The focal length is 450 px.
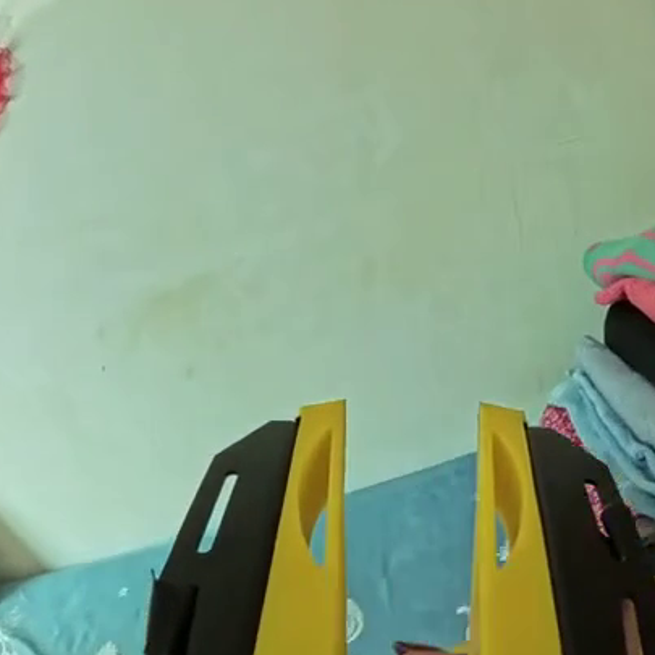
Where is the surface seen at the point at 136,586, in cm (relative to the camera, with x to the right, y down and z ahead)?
(-49.2, 59.5, 94.6)

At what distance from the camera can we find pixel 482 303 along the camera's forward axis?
94.1 centimetres

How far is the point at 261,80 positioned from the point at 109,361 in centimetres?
68.1

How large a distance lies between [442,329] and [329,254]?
28.7cm

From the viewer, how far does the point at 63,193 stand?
3.049 ft

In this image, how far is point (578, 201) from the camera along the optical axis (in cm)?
87.3

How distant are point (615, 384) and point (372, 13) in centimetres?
83.1

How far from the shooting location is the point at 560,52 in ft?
2.620

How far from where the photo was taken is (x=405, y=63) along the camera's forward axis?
32.74 inches

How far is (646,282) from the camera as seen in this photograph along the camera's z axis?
591 mm

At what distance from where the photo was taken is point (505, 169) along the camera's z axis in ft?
2.853

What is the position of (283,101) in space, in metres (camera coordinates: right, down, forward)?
(-0.098, -0.450, 0.868)

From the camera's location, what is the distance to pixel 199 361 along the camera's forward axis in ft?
3.285

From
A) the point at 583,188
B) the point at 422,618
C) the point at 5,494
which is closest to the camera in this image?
the point at 422,618

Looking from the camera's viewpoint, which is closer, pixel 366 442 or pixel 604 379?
pixel 604 379

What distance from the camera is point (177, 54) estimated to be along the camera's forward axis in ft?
2.799

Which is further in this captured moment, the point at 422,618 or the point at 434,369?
the point at 434,369

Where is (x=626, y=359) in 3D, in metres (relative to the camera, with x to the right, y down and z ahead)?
(0.472, 0.035, 0.618)

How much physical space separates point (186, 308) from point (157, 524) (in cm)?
57.6

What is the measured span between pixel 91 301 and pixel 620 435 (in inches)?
42.42

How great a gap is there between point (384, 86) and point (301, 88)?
15.9 centimetres

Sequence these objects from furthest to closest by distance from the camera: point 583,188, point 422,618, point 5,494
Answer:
point 5,494 → point 583,188 → point 422,618
